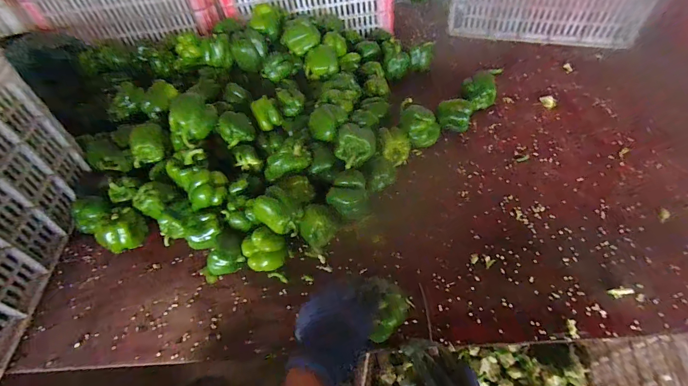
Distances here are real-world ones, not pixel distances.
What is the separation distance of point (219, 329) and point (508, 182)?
58.9 cm

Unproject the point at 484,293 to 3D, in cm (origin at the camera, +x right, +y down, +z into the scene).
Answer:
(22.2, 15.9, 51.7)

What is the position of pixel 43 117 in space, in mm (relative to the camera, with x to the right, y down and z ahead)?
(-583, -146, 638)

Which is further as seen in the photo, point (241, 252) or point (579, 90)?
point (579, 90)

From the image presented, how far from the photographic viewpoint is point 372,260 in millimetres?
569

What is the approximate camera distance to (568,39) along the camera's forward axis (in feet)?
3.00

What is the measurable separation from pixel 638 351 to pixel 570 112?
504 millimetres

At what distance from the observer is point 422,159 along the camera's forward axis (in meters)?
0.71

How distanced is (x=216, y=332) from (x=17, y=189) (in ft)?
1.42

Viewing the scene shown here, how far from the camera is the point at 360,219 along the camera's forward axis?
1.935 ft

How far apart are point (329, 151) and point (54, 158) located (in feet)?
1.79

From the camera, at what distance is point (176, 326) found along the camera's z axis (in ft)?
1.74

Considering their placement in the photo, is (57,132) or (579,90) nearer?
(57,132)

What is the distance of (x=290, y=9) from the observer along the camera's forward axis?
93.3 cm

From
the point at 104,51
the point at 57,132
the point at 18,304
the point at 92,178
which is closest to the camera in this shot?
the point at 18,304

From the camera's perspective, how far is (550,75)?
0.86m

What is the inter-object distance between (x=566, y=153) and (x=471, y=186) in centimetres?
22.5

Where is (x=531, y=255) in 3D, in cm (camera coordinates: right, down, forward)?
(31.6, 10.6, 55.3)

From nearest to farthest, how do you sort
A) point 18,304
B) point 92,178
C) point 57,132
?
1. point 18,304
2. point 57,132
3. point 92,178

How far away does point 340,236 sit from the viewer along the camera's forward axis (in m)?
0.59

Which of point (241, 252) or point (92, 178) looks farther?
point (92, 178)

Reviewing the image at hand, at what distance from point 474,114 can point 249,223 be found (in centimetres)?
56.2

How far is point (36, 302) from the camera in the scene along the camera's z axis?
566 mm
